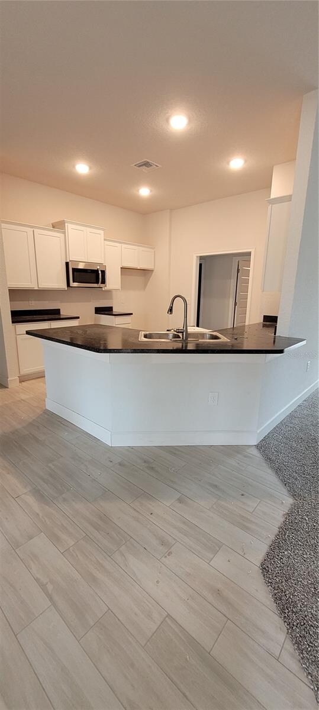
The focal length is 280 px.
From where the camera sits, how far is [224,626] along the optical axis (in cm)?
112

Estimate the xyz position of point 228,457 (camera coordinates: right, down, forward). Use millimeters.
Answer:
(545, 810, 2227)

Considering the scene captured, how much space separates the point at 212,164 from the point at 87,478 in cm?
377

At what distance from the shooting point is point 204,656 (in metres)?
1.03

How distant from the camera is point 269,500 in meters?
1.79

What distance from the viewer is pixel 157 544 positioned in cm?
146

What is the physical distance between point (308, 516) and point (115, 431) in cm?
146

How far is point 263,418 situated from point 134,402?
3.78 feet

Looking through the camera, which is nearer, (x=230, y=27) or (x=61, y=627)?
(x=61, y=627)

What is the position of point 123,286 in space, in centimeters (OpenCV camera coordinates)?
(-73, -142, 578)

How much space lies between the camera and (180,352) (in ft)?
6.59

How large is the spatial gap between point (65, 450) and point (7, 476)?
0.44 m

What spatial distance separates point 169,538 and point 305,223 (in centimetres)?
263

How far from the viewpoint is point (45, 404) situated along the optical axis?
3125mm

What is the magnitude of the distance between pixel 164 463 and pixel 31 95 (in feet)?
10.3

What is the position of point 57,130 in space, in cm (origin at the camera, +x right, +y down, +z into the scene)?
(-101, -222, 277)

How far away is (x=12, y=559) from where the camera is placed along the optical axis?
1377 mm

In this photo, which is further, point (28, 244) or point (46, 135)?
point (28, 244)

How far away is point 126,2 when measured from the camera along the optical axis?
5.07 ft

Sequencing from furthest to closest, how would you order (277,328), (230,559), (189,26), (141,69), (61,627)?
(277,328), (141,69), (189,26), (230,559), (61,627)

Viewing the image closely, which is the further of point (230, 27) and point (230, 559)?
point (230, 27)

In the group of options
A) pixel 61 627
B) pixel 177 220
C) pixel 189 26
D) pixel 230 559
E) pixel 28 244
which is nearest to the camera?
pixel 61 627

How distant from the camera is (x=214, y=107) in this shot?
2.43 metres
